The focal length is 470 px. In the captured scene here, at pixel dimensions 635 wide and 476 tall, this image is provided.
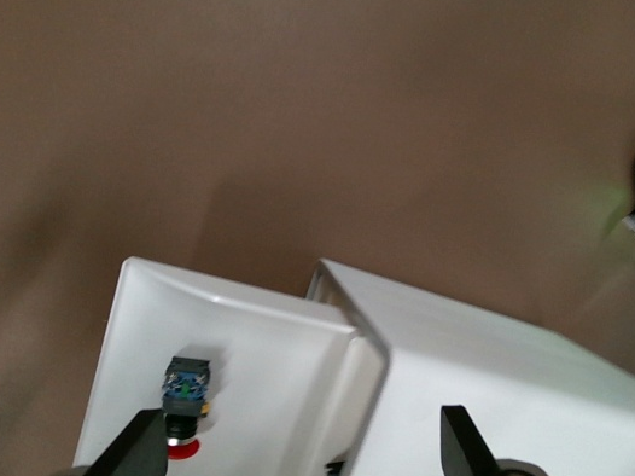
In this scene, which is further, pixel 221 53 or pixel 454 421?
pixel 221 53

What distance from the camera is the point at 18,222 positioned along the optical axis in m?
0.513

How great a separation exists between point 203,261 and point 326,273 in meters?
0.149

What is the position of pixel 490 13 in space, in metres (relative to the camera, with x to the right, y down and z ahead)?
(0.204, -0.263, 0.542)

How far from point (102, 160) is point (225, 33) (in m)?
0.190

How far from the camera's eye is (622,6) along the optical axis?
56.5 centimetres

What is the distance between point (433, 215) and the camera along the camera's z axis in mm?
587

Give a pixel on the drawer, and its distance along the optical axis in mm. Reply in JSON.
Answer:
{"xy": [138, 315], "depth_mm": 381}

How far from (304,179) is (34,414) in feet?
1.405

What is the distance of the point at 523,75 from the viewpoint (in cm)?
56.5

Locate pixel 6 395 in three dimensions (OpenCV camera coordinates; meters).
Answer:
(-0.364, 0.185, 0.553)

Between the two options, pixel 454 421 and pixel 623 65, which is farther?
pixel 623 65

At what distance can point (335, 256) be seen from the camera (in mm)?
579

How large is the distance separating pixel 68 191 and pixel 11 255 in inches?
3.76

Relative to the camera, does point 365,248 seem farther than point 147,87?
Yes

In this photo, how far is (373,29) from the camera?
1.722 ft

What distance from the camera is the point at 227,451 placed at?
1.350ft

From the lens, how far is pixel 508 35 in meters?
0.551
